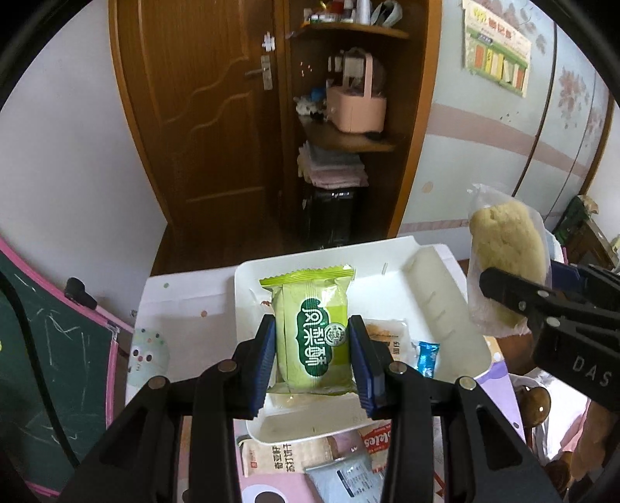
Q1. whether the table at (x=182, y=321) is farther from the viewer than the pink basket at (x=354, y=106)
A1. no

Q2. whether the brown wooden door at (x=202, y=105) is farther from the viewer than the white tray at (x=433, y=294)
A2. yes

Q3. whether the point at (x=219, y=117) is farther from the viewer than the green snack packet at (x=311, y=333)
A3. yes

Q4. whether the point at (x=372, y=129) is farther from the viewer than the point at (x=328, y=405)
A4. yes

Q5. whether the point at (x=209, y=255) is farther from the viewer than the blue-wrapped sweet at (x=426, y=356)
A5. yes

